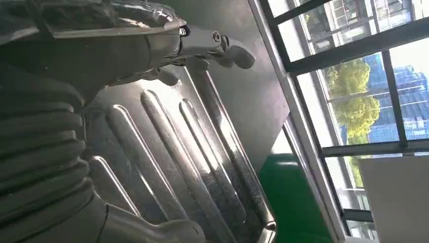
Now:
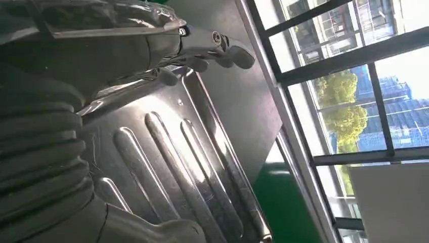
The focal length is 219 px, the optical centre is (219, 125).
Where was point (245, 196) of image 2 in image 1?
[247, 181]
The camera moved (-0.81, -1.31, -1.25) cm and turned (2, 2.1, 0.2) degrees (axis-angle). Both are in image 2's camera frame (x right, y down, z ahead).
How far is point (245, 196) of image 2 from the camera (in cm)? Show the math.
Match in image 1: (247, 181)
Lens distortion: small
Corrected for the turn = (247, 181) rotated by (-2, -2.1, -0.2) degrees = (239, 189)
Shift in y = 189 − 196 = -7 px, too small to triangulate
Estimated depth ≈ 31.0 cm
